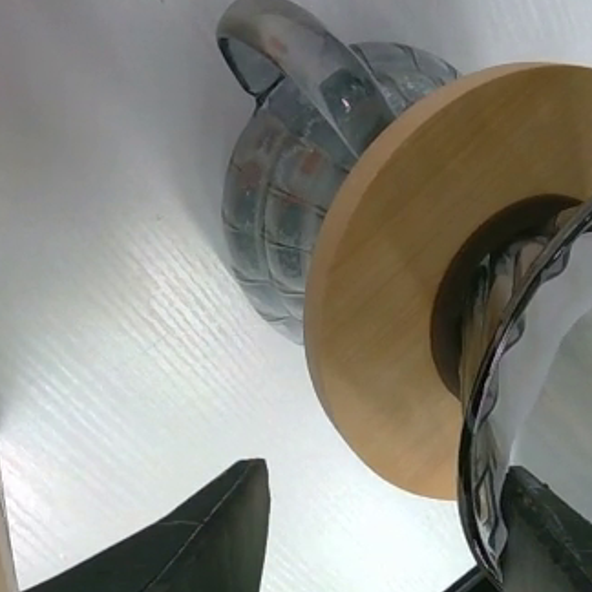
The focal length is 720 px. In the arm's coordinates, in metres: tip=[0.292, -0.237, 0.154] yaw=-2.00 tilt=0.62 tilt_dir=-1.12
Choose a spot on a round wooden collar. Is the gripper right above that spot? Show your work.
Round wooden collar: pixel (512, 136)
Spot straight below the gripper: (323, 422)
Gap right in the picture ≈ 0.047 m
Gap up in the picture ≈ 0.066 m
Picture right, in the arm's axes = (cos(yaw), sin(yaw)) = (cos(-2.00), sin(-2.00)) = (-0.416, -0.909)
Picture up, in the arm's axes = (-sin(yaw), cos(yaw)) = (0.909, -0.416)
Move = gap right · picture right + gap up · picture up = 0.047 · (-0.416, -0.909) + 0.066 · (0.909, -0.416) = (0.040, -0.070) m
Target = tip + move = (0.292, -0.237) + (0.040, -0.070) = (0.332, -0.307) m
Length of the move = √(0.040² + (-0.070)²) = 0.081 m
Lined up (within 0.02 m)? 0.081 ≥ 0.02, so no
